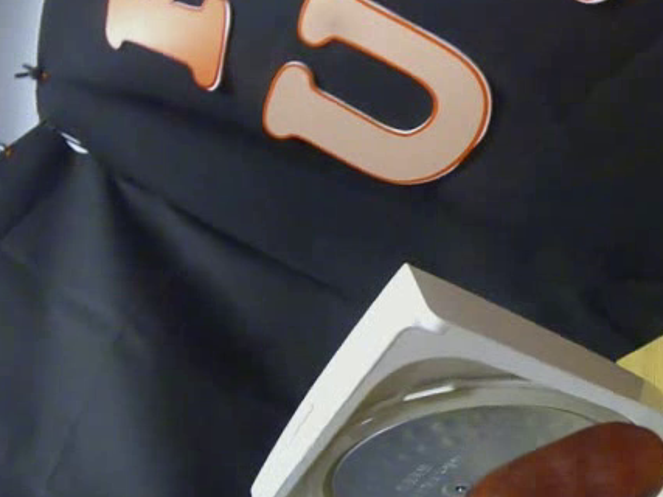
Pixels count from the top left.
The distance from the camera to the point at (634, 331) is 65cm.
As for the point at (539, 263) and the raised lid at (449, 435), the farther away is the point at (539, 263).
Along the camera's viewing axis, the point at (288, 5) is 56cm out.
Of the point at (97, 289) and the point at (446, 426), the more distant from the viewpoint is the point at (97, 289).
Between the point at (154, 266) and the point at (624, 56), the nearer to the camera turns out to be the point at (624, 56).
